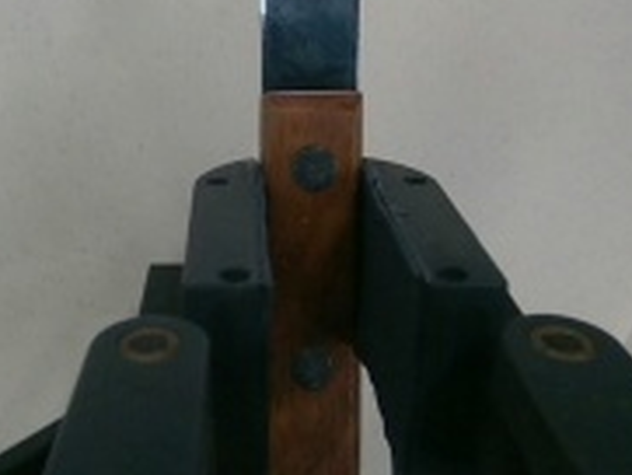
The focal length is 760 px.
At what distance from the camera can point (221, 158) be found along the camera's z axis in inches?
5.98

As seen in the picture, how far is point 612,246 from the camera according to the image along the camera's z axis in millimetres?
201

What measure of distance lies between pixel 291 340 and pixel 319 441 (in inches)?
0.55

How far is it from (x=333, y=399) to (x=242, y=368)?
26mm

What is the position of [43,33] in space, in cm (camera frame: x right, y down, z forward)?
(-5.1, -3.8, 13.6)

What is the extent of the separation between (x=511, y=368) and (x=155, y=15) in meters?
0.106

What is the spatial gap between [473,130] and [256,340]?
118mm

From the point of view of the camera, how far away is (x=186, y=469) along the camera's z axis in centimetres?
5.5

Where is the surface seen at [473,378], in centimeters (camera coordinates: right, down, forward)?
(1.5, 1.4, 7.8)

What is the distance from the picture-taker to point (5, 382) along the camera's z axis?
5.18 inches

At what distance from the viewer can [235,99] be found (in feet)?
0.503

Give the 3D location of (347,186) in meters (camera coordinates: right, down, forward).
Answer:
(0.004, -0.006, 0.094)

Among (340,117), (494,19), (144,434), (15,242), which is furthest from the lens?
(494,19)

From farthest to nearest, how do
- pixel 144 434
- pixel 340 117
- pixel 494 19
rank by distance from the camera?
pixel 494 19
pixel 340 117
pixel 144 434

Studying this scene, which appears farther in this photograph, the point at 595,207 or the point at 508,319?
the point at 595,207

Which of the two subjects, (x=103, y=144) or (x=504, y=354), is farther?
(x=103, y=144)

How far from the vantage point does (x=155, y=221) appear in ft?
0.477

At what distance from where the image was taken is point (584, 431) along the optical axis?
0.061 meters

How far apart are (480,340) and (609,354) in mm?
11

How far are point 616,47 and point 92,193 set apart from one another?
145 mm

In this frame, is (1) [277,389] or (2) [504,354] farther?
(1) [277,389]

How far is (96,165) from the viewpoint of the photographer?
0.140 meters

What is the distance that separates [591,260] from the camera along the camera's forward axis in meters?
0.197
